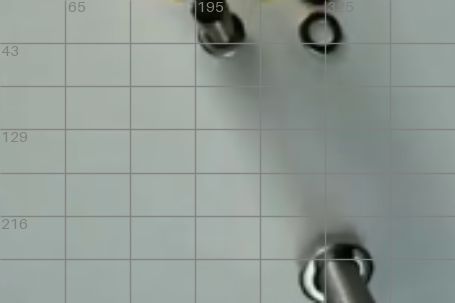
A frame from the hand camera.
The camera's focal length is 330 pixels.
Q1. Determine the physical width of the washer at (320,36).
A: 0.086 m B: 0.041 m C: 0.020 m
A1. C

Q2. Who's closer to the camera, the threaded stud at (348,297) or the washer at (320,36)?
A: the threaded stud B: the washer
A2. A

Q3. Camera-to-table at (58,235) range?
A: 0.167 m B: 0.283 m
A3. A

